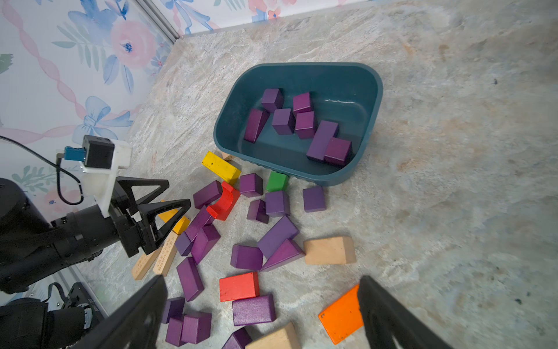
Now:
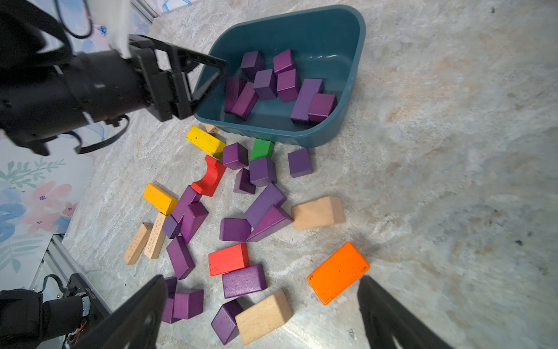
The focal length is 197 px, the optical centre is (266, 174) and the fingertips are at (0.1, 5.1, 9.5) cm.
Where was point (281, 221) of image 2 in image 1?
[294, 256]
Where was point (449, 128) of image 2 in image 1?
[455, 185]
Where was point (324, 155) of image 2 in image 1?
[337, 194]
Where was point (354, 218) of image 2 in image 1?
[364, 259]
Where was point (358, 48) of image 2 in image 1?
[376, 105]
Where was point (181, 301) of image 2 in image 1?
[190, 325]
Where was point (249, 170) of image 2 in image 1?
[265, 202]
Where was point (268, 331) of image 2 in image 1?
out of view
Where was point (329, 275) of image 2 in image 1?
[340, 315]
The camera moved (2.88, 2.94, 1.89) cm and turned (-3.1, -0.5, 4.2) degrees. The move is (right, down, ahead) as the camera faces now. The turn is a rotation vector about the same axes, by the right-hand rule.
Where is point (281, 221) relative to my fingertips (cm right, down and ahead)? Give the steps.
In image 1: (294, 256)
Lens distortion: small, but non-square pixels can throw off triangulation
Estimated depth ≈ 25.3 cm
Right of the camera ≈ 1.9 cm
Down from the camera ≈ 5.7 cm
Offset = (right, down, depth) - fingertips = (1.9, 5.7, 25.3) - (0.1, 5.1, 9.5) = (1.8, 0.6, 15.8) cm
Between the fingers? no
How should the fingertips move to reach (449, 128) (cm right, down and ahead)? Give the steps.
In image 1: (455, 185)
Lens distortion: small, but non-square pixels can throw off triangulation
Estimated depth ≈ 21.8 cm
Right of the camera ≈ 20.4 cm
Down from the camera ≈ -4.7 cm
Offset = (right, down, depth) - fingertips = (20.4, -4.7, 21.8) - (0.1, 5.1, 9.5) = (20.3, -9.8, 12.3) cm
Between the fingers? no
